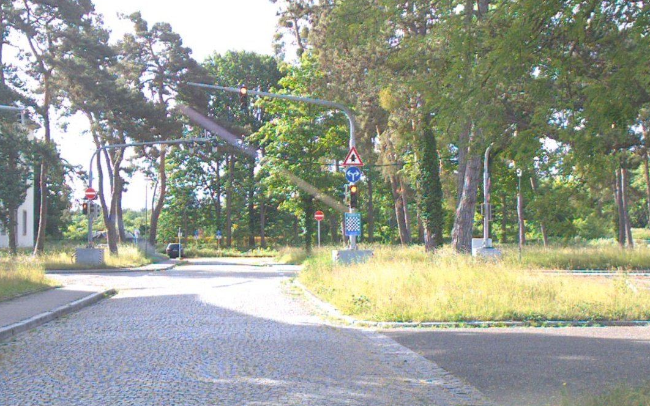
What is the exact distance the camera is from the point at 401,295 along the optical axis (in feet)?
66.2

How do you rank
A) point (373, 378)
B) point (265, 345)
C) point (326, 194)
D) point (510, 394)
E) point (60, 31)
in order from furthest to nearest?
point (326, 194)
point (60, 31)
point (265, 345)
point (373, 378)
point (510, 394)

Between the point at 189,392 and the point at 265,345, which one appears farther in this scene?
the point at 265,345

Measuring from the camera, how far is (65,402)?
9308 mm

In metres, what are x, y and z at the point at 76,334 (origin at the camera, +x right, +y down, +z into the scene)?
(-4.13, 2.08, 16.16)

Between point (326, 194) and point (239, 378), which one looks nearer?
point (239, 378)

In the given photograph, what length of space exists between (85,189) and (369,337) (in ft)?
130

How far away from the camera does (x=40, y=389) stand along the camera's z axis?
33.1 ft

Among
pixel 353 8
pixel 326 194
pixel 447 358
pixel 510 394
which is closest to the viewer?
pixel 353 8

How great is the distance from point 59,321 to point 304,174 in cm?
4685

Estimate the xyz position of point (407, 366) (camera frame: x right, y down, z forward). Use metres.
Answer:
(1.05, 2.01, 12.75)

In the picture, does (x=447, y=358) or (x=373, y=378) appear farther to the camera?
(x=447, y=358)

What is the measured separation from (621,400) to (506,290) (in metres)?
11.9

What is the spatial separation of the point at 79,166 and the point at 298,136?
55.7ft

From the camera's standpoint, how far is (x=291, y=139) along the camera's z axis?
6693 centimetres

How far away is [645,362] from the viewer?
1248cm

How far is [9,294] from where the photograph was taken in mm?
23732

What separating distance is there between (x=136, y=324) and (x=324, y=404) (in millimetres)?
9212

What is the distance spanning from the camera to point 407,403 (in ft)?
31.4

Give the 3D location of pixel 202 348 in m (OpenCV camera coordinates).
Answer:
(-1.71, 1.94, 13.67)

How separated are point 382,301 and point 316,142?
4886cm

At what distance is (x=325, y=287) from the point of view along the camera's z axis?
93.4 feet

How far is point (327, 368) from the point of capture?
1195 cm
